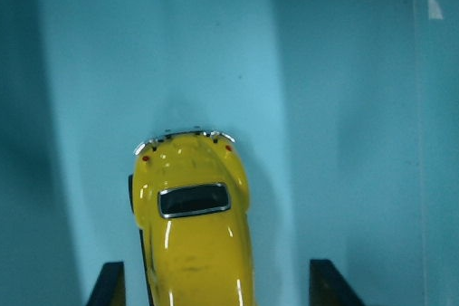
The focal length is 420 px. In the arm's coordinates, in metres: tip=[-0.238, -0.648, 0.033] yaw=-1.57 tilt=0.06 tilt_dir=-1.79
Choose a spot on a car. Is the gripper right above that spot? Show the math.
Car: pixel (187, 182)
Going straight down, the gripper lands at: (216, 282)
Offset right in the image: about -0.010 m
Offset up in the image: about 0.040 m
Image right, in the arm's axes = (cos(yaw), sin(yaw)) = (cos(-1.57), sin(-1.57)) = (0.001, -1.000)
Image up, in the arm's axes = (-sin(yaw), cos(yaw)) = (1.000, 0.001)
Move = offset right * image right + offset up * image up = -0.010 * (0.001, -1.000) + 0.040 * (1.000, 0.001) = (0.040, 0.010) m
Target = tip + move = (-0.238, -0.648) + (0.040, 0.010) = (-0.198, -0.638) m
Length of the move = sqrt(0.040^2 + 0.010^2) = 0.041 m
Lined up (within 0.02 m)? 0.041 >= 0.02, so no
